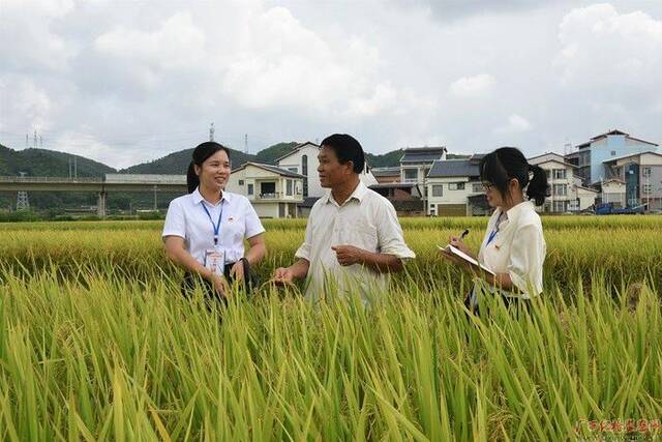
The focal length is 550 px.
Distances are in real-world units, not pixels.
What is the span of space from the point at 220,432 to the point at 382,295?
1.30 meters

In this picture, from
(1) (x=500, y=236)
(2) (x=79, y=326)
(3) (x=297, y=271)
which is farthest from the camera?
(3) (x=297, y=271)

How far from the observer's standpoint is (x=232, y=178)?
4962 cm

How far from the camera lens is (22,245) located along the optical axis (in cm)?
666

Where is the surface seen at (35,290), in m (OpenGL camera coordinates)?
(-1.25, -0.29, -2.33)

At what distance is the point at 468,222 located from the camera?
563 inches

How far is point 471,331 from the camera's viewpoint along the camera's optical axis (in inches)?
62.4

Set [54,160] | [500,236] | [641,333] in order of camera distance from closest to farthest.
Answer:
1. [641,333]
2. [500,236]
3. [54,160]

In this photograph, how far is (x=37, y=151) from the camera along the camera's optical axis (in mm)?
71062

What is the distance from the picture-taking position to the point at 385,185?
46.8 meters

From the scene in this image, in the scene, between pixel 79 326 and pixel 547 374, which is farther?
pixel 79 326

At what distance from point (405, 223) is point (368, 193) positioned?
11.4 m

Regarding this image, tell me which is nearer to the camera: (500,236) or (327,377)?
(327,377)

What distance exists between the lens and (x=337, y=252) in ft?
8.44

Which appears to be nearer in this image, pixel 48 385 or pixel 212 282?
pixel 48 385

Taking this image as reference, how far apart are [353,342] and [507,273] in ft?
3.59

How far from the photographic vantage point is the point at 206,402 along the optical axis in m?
1.01

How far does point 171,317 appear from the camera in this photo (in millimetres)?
1698

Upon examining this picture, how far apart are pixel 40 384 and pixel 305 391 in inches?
25.4

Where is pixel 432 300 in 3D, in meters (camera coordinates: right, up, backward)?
(0.39, -0.31, -2.11)

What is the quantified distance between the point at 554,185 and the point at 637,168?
409 inches

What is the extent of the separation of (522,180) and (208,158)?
1.58 meters

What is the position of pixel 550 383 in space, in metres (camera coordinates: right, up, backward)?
(0.42, -0.31, -1.06)
